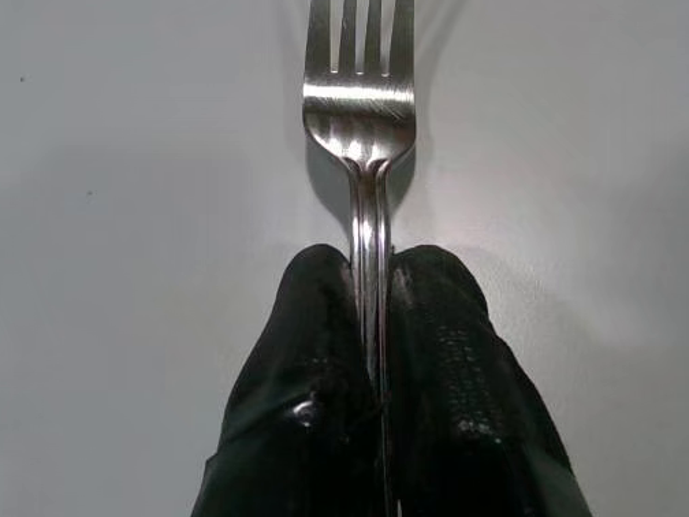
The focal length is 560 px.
camera to the fork near (360,114) distance pls
Report lengths in centimetres. Close to 11.0 cm.
The surface at (444,231) is how far from the camera in centimetres? It's 11.3 cm away.
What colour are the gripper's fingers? black
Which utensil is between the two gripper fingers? fork
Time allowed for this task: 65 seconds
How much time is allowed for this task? The time allowed for this task is 65 seconds.
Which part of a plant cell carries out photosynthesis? Photosynthesis takes place in the chloroplasts.
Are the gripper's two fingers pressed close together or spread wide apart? close together
